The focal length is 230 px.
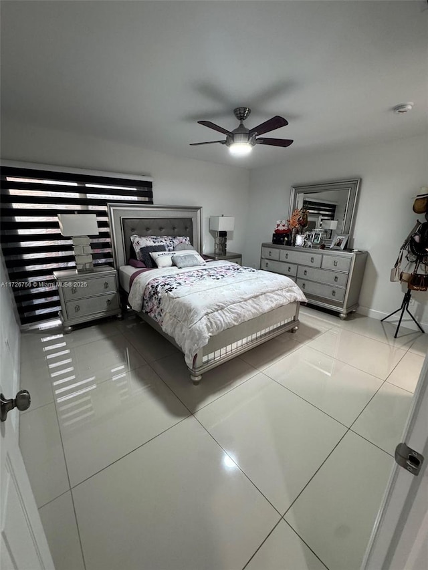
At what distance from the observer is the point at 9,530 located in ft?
1.74

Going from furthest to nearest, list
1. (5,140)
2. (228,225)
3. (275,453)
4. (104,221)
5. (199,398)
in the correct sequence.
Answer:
(228,225) > (104,221) > (5,140) > (199,398) > (275,453)

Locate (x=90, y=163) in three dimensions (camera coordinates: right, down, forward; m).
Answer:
(-1.61, -1.59, 3.04)

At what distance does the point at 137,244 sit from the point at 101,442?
246cm

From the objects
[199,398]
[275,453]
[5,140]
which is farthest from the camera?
[5,140]

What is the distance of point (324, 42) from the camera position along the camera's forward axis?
4.45 feet

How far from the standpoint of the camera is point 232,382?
6.84 ft

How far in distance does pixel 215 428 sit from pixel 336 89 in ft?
8.91

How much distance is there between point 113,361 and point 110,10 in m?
2.50

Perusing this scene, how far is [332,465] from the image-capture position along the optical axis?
1416 mm

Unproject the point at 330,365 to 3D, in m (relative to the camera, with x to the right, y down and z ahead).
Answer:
(1.16, 0.80, 2.32)

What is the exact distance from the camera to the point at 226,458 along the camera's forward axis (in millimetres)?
1441

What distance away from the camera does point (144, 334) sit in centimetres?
286

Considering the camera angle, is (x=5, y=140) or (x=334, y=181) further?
(x=334, y=181)

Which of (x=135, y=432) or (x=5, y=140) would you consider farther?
(x=5, y=140)

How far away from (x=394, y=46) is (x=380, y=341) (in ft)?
8.79

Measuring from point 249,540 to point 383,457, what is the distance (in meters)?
0.98

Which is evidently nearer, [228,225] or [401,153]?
[401,153]

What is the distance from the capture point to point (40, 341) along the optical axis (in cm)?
269

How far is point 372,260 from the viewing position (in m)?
3.34

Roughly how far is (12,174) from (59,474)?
116 inches

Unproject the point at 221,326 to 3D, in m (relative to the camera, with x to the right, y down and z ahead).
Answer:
(0.07, 0.36, 2.00)

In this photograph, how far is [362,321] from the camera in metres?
3.33
